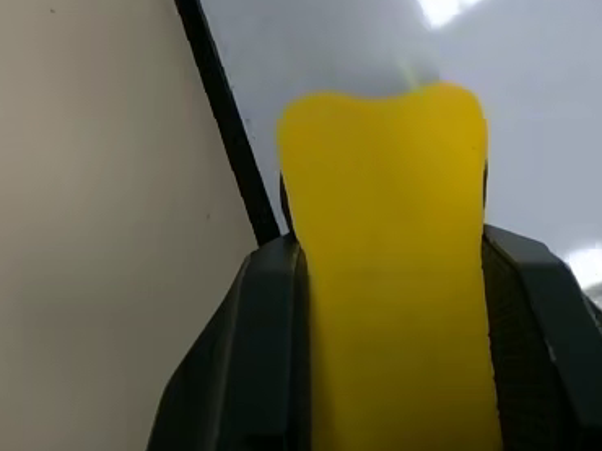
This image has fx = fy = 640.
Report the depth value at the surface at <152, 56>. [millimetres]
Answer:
About 123 millimetres
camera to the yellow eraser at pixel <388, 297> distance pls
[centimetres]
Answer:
About 8.7 centimetres
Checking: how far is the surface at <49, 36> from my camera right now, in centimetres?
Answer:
About 11.9 centimetres
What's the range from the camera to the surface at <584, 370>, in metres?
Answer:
About 0.064 metres
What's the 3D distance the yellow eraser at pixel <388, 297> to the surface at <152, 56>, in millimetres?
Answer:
About 69 millimetres
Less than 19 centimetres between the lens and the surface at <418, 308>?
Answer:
Yes
